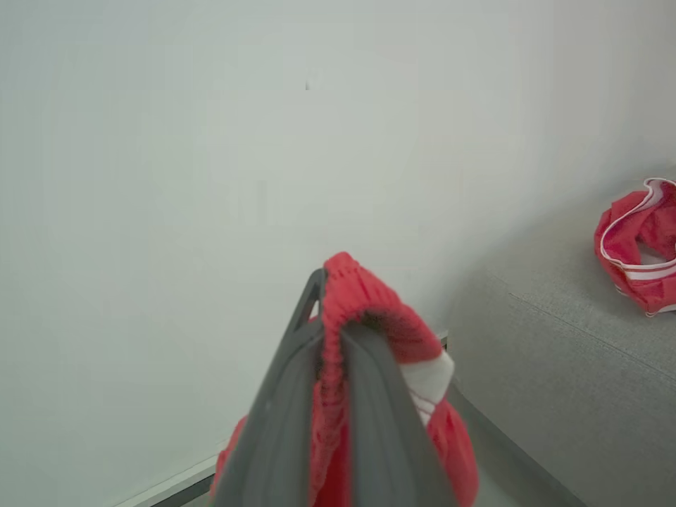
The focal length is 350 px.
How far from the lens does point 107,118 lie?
0.327 m

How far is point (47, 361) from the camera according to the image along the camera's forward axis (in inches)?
14.49

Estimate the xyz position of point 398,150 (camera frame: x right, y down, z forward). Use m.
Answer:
(0.092, -0.155, 0.516)

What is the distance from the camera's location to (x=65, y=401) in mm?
392

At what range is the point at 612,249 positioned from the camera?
15.98 inches

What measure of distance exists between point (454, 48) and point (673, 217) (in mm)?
356

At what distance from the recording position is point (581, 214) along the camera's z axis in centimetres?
60.7

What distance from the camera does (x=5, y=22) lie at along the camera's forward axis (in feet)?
0.870

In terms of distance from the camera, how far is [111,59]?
1.027ft

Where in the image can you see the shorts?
[363, 296]

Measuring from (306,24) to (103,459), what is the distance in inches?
24.78

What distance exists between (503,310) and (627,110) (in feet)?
2.254

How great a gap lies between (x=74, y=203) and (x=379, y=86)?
1.281ft

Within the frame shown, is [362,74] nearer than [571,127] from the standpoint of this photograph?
Yes

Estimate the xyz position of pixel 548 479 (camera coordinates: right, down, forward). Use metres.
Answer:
(0.288, 0.309, 0.440)

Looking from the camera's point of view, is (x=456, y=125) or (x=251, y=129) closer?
(x=251, y=129)

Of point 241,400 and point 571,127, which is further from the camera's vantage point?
point 571,127

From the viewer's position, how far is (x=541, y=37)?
57.5 centimetres
